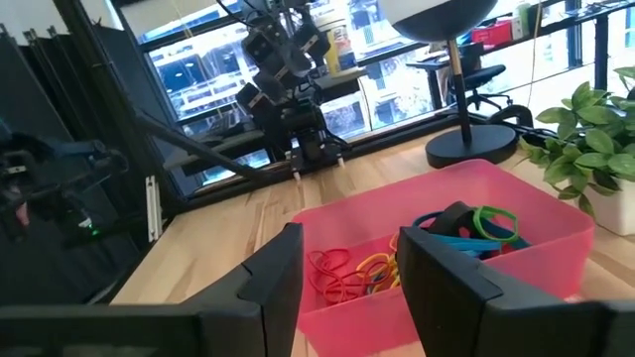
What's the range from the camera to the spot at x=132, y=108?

Around 696 mm

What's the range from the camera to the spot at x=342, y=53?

Around 1216 mm

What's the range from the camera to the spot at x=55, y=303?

Around 2135 mm

